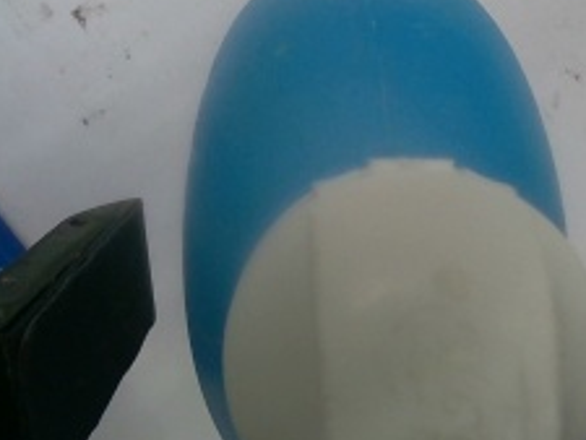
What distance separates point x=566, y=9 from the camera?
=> roughly 8.8in
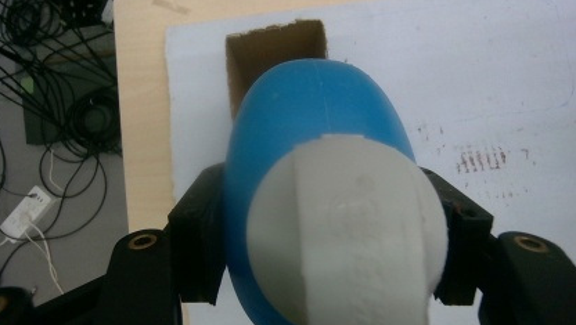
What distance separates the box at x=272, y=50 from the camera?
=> roughly 13.0in
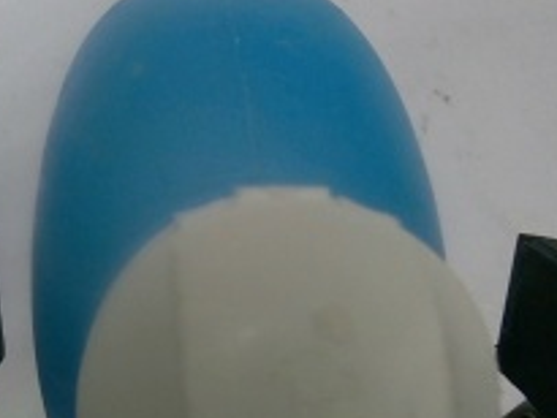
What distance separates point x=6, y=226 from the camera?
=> roughly 8.5in
